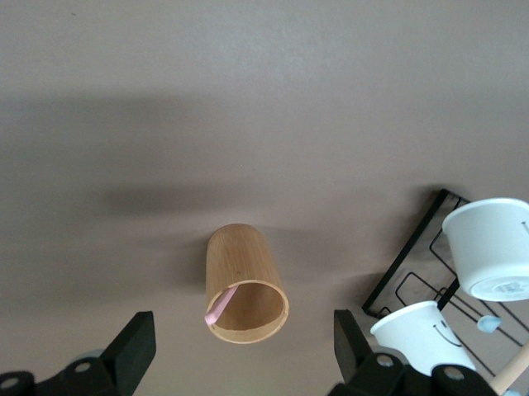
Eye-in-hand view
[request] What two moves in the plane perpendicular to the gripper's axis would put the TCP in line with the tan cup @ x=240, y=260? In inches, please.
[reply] 0.6 to the left; 0.9 down
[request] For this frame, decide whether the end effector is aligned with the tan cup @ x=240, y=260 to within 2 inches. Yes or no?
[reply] Yes.
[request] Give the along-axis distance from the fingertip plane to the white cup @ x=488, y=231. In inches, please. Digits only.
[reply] 6.9
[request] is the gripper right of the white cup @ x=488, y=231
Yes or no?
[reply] No.
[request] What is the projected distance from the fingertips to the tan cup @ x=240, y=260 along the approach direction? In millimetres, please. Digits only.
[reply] 169
